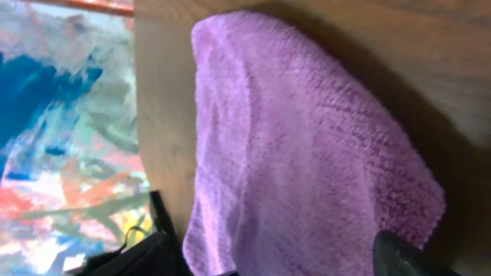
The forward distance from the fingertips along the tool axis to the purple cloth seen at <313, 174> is 6 cm.
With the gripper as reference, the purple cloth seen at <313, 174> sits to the right.
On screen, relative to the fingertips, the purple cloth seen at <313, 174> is higher.
